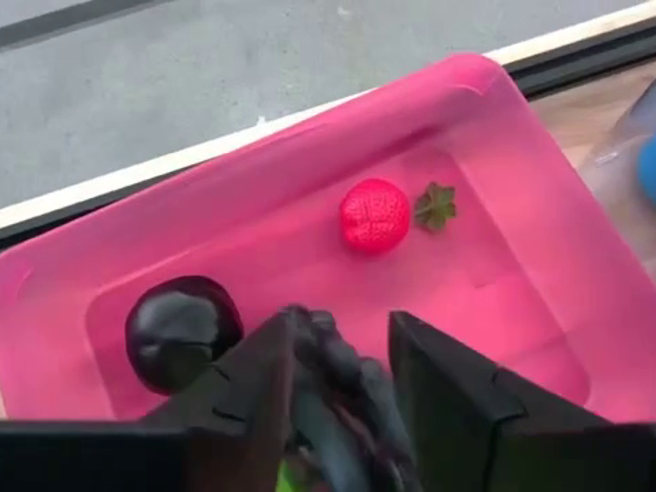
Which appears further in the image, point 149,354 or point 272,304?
point 272,304

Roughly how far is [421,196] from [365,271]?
56 millimetres

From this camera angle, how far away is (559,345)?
0.788 feet

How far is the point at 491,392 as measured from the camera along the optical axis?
0.220 feet

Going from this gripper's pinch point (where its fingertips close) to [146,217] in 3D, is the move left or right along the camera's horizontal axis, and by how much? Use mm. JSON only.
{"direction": "left", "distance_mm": 89}

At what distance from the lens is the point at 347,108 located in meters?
0.21

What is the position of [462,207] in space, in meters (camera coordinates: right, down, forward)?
(0.077, -0.022, 0.261)

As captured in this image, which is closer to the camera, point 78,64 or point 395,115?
point 395,115

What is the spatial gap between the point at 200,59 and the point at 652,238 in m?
1.28

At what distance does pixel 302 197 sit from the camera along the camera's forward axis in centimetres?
25.4

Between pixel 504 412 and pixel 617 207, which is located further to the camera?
pixel 617 207

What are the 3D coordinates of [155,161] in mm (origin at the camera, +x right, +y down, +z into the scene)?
(-105, -51, 263)

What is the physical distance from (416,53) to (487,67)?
1183mm

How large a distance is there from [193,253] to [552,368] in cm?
20.2

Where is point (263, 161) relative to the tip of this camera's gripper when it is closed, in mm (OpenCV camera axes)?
(-35, -60, 101)

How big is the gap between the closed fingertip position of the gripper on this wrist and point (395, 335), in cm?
1.4

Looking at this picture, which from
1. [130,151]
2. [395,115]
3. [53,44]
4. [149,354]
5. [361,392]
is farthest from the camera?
[53,44]

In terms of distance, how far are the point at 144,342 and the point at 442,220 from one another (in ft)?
0.56

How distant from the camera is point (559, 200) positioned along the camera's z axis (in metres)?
0.21

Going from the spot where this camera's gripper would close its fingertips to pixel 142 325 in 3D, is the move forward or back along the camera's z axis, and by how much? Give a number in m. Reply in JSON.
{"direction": "forward", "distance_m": 0.073}

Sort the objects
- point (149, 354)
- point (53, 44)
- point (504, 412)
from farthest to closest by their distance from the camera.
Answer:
point (53, 44) > point (149, 354) > point (504, 412)

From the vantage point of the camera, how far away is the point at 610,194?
265mm

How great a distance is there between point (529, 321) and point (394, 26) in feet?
4.17

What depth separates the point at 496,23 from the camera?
4.332ft

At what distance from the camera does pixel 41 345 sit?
193 millimetres

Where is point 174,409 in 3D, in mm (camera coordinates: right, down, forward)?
(-21, 22, 59)

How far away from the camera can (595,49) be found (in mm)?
281
